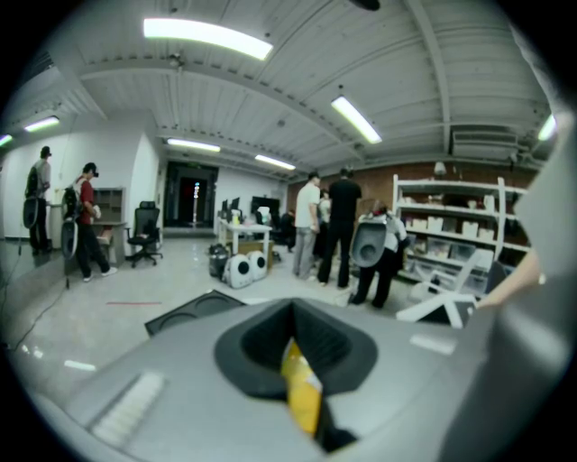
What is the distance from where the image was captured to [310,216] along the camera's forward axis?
1.994 meters

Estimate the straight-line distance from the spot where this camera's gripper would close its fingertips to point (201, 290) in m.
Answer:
1.839

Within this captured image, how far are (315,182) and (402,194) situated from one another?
2.176 m

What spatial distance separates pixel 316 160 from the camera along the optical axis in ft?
13.124

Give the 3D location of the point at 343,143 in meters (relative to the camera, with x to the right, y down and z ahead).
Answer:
(1.143, -1.862, 2.487)

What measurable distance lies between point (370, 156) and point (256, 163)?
3467mm

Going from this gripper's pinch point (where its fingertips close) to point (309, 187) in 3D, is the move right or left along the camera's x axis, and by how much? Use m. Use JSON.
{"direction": "right", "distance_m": 0.308}

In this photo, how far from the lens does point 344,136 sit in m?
2.486

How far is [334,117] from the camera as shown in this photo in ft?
6.553

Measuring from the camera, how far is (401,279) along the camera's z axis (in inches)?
82.78

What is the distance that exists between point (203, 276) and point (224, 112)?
2.915 metres

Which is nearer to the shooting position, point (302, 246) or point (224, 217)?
point (302, 246)

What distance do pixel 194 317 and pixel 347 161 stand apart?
14.731 feet

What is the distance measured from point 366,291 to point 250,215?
452.2cm

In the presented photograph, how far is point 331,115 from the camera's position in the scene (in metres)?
1.934

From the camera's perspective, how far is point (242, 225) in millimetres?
2155

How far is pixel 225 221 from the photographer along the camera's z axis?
104.90 inches

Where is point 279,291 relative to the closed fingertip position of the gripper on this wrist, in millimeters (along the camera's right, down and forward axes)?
(-130, 740, 1569)

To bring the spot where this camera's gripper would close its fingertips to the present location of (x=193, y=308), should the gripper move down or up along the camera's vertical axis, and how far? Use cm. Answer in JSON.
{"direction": "down", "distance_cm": 12.0}

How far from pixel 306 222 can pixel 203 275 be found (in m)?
1.758

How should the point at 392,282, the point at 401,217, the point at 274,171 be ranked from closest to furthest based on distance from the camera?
1. the point at 392,282
2. the point at 401,217
3. the point at 274,171

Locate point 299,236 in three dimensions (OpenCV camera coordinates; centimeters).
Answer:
(16.7, 10.5, 214.9)

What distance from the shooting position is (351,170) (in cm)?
178.0

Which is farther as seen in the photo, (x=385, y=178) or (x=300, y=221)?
(x=385, y=178)

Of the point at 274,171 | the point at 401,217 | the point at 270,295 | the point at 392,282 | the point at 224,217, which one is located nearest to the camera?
the point at 270,295

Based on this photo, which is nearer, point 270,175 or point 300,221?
point 300,221

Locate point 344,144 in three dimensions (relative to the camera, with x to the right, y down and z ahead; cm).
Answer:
(119.9, -185.0, 252.9)
